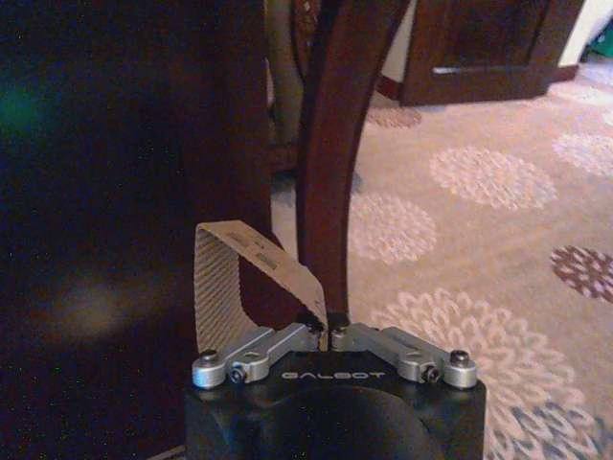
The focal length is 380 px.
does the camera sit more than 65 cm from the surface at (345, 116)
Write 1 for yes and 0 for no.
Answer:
0
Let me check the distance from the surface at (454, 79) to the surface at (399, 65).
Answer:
Measured in 3D, the distance from the surface at (454, 79) to the surface at (399, 65) is 27.5 cm.
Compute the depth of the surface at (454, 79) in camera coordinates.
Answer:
The distance from the camera to the surface at (454, 79) is 182.1 cm.
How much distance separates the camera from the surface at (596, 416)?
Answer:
The surface at (596, 416) is at a depth of 68.3 cm.
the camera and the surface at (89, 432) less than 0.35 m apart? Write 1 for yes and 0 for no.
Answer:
0
